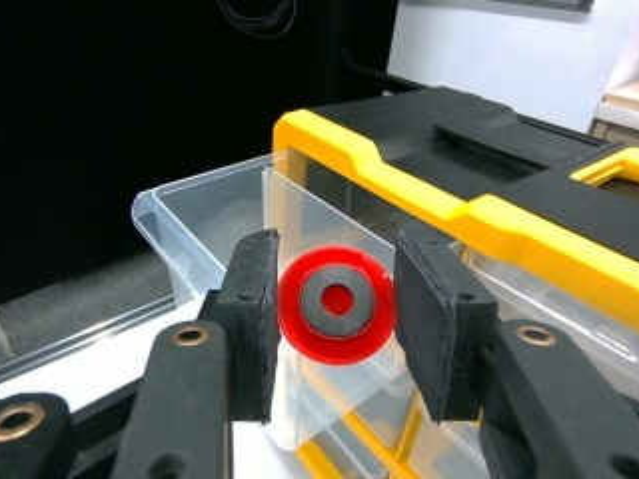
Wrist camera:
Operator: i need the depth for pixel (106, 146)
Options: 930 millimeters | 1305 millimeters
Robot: 1305 millimeters
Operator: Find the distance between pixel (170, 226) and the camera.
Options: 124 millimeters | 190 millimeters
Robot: 190 millimeters
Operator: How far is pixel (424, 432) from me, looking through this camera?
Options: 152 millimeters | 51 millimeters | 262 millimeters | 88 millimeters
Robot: 262 millimeters
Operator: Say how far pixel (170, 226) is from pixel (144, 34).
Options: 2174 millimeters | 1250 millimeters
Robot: 1250 millimeters
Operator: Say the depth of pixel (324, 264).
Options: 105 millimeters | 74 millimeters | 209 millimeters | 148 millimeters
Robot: 105 millimeters
